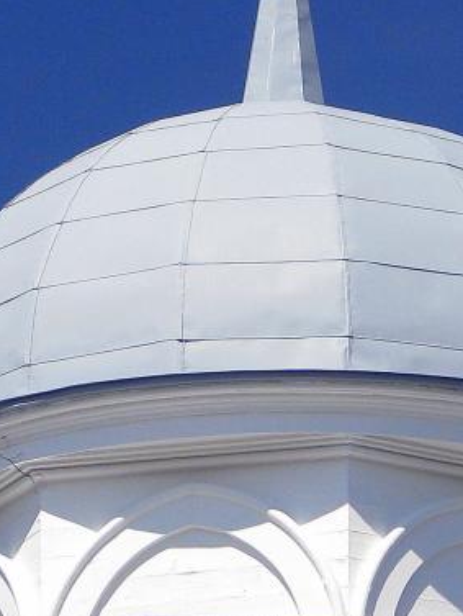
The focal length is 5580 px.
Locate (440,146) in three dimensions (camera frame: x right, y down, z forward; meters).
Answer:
(1.26, -0.97, 33.65)

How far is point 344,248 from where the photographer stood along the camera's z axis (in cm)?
3141

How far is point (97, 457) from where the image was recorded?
3084 cm

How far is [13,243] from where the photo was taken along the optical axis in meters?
33.1

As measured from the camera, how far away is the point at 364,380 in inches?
1195

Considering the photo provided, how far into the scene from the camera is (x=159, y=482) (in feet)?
101

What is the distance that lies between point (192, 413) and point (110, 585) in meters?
1.04

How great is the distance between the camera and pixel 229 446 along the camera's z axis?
30546 millimetres

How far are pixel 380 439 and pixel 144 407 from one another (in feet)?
4.32

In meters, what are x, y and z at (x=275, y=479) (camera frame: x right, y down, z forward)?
(0.24, 0.94, 30.63)

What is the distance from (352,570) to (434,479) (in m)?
0.99

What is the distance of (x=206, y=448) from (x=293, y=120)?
365 cm

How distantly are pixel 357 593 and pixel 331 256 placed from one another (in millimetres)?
2237

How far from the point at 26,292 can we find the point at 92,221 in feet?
2.07

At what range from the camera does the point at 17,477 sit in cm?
3125

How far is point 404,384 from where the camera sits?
30.4 m

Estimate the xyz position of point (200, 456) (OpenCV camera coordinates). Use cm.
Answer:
(-17, 82, 3072)

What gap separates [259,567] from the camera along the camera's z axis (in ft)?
99.9
